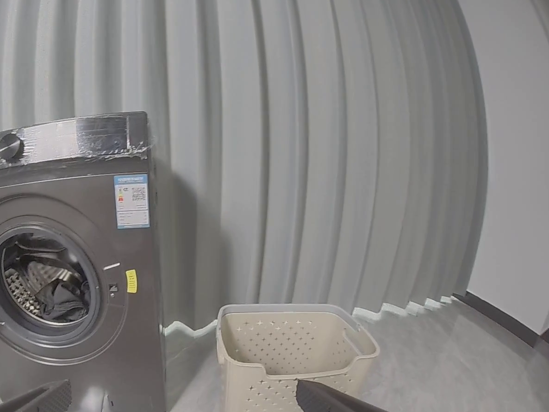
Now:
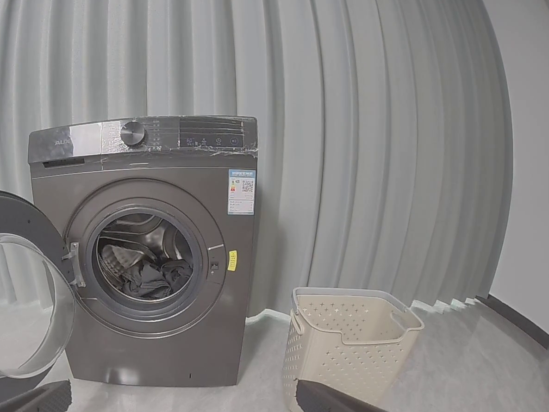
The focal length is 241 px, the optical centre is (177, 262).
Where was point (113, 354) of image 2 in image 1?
[26, 381]
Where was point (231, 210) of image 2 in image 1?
[121, 224]
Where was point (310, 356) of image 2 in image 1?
[231, 391]
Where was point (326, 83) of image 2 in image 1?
[269, 72]
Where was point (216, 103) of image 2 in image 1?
[142, 102]
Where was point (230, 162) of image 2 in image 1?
[114, 167]
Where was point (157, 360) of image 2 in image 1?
[75, 387]
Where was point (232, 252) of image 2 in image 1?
[130, 272]
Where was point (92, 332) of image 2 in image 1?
[6, 357]
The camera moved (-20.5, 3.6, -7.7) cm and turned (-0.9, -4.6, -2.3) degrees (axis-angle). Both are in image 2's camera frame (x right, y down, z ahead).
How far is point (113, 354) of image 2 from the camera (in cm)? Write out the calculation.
Match in image 1: (26, 381)
Lens distortion: too large to triangulate
Depth: about 74.6 cm
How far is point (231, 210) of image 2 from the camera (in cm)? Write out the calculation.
Match in image 1: (121, 224)
Lens distortion: small
With the camera's turn undone = (121, 224) rotated by (0.9, 4.6, 2.3) degrees = (143, 219)
Shift in x = 143 - 231 = -88 px
Pixels from centre = 143 - 177 = -34 px
Depth = (focal length * move right - pixels from centre * move ahead) / shift = (241 * (-20.5) - (-34) * (-7.7)) / (-88) = (-4940.5 - 261.8) / (-88) = -5202.3 / (-88) = 59.1 cm
